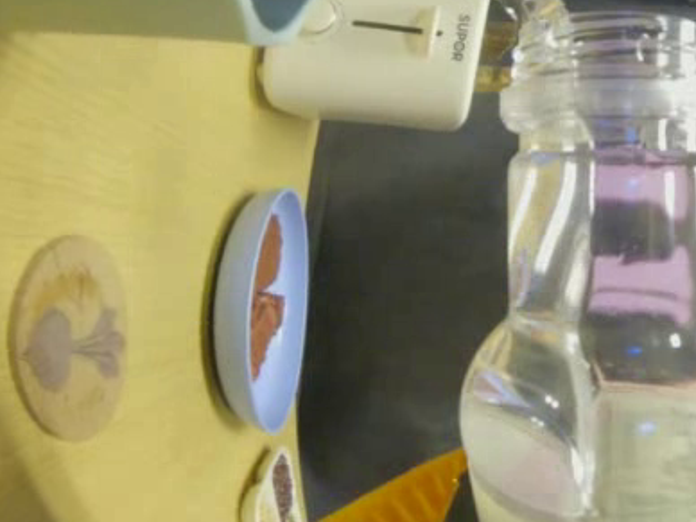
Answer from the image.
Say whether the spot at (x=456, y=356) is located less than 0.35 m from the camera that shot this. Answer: No
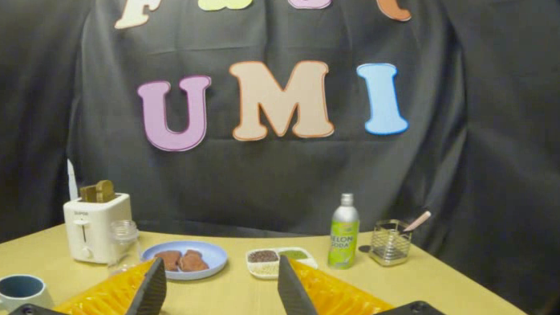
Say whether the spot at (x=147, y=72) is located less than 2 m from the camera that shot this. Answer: Yes
